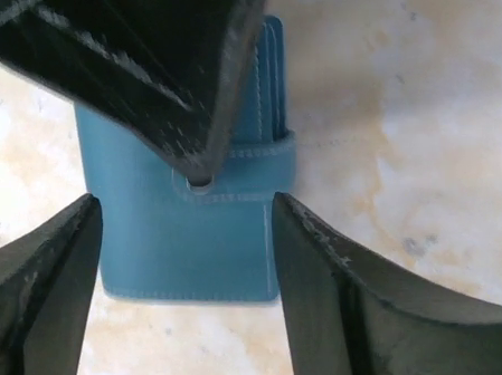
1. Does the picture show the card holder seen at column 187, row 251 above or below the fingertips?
below
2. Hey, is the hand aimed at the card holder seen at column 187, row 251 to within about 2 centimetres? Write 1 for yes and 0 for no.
0
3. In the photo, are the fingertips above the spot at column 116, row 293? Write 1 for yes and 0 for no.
1
